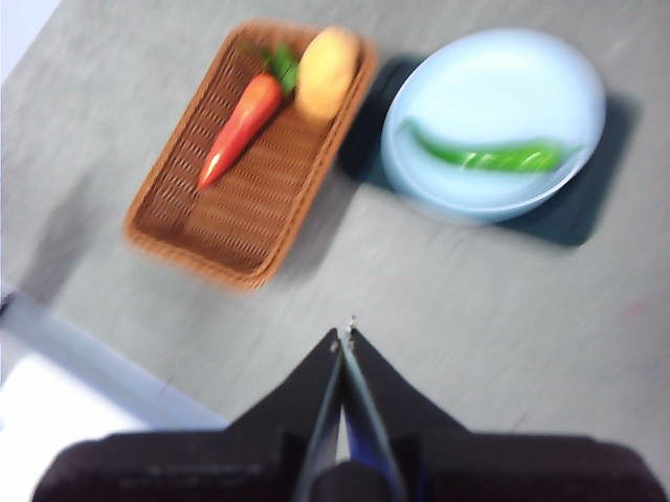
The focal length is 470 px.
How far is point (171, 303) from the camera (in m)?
0.529
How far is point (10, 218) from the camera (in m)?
0.644
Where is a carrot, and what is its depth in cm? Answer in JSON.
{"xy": [259, 104], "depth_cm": 52.6}
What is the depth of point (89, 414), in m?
0.507
